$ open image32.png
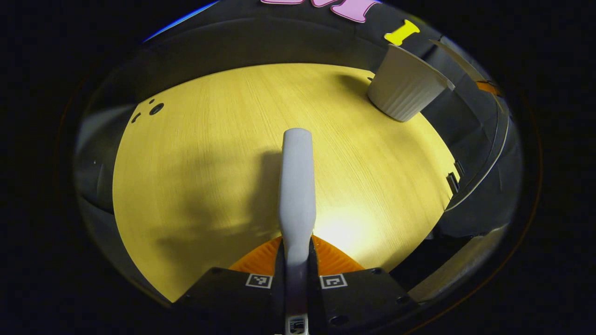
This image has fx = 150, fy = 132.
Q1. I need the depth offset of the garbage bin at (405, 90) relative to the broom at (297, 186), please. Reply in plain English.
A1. By about 11.8 cm.

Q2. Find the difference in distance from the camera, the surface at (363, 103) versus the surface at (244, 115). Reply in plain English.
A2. 8.7 cm.

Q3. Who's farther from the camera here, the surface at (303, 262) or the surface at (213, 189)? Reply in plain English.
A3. The more distant is the surface at (213, 189).

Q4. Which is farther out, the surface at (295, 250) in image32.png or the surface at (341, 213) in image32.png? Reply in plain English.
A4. The surface at (341, 213) in image32.png is farther.

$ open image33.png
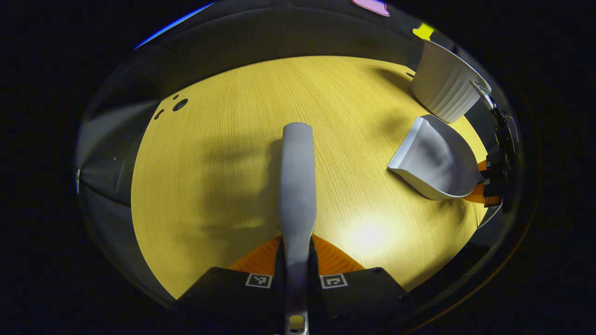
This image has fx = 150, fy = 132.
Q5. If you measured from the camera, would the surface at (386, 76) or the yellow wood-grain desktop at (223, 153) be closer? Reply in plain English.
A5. That's the yellow wood-grain desktop at (223, 153).

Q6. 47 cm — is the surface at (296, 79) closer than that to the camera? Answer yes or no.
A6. Yes

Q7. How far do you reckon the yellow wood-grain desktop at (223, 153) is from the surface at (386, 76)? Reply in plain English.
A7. My estimate is 46.9 cm.

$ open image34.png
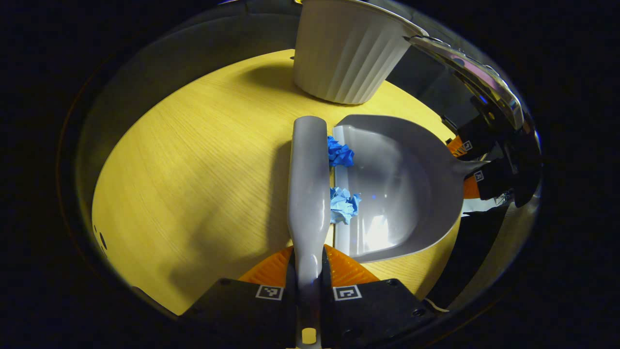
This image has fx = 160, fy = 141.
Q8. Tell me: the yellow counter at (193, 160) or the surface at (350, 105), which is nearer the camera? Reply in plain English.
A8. I'd say the yellow counter at (193, 160).

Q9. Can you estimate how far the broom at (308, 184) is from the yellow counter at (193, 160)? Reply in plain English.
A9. About 17.1 cm.

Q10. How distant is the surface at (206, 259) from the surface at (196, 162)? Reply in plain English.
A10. 14.6 cm or so.

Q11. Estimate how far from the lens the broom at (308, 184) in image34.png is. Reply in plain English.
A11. Approximately 12.6 cm.

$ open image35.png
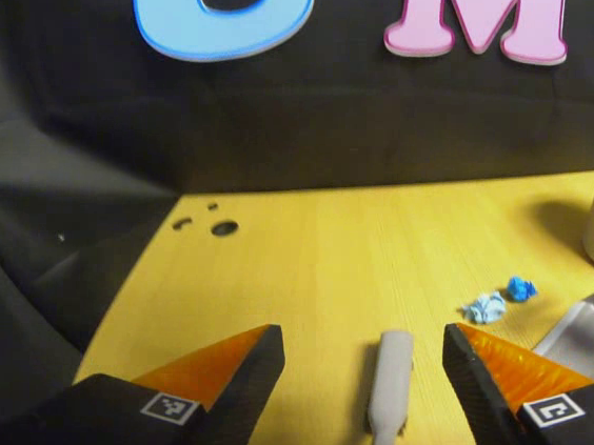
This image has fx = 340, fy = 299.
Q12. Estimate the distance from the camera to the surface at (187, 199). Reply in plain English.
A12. Around 71.3 cm.

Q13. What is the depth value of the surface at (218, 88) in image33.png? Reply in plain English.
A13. Close to 27.3 cm.

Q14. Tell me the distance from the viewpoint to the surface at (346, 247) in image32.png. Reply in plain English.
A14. About 19.0 cm from the camera.

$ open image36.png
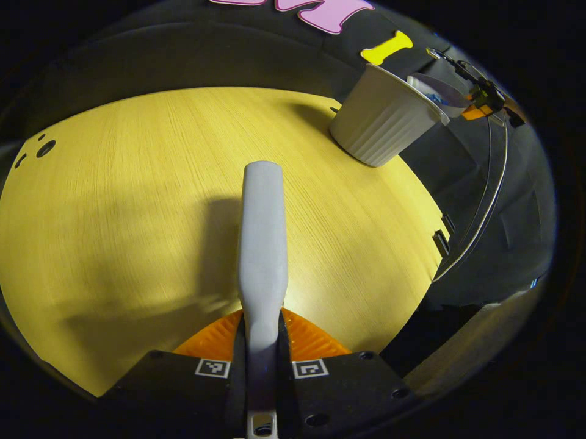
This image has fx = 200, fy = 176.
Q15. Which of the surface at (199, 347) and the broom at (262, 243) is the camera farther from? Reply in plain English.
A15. the broom at (262, 243)

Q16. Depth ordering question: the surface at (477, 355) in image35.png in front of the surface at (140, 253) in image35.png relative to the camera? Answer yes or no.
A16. Yes

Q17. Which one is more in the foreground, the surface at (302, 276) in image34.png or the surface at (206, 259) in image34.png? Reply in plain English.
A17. The nearer one is the surface at (302, 276) in image34.png.

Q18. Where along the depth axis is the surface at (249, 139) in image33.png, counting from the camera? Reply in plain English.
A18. 21.0 cm or so.

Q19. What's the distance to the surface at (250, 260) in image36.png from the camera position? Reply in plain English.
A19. It's 12.3 cm away.

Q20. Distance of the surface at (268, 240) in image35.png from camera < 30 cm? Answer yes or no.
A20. No

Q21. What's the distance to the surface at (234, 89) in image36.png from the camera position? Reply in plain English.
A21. Close to 36.8 cm.

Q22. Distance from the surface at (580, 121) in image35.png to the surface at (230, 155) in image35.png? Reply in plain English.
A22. Close to 66.6 cm.

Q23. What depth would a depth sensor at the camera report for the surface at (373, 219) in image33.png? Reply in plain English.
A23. 16.9 cm.

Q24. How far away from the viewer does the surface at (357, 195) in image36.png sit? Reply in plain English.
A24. I'd estimate 33.9 cm.

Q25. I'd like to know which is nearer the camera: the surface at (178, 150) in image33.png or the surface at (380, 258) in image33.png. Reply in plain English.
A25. The surface at (380, 258) in image33.png sits closer.

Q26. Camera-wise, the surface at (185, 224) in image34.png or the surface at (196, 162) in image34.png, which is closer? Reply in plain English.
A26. That would be the surface at (185, 224) in image34.png.

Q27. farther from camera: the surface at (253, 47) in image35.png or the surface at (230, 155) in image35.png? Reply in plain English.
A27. The surface at (230, 155) in image35.png is farther.

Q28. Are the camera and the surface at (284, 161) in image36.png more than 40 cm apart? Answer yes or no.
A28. No

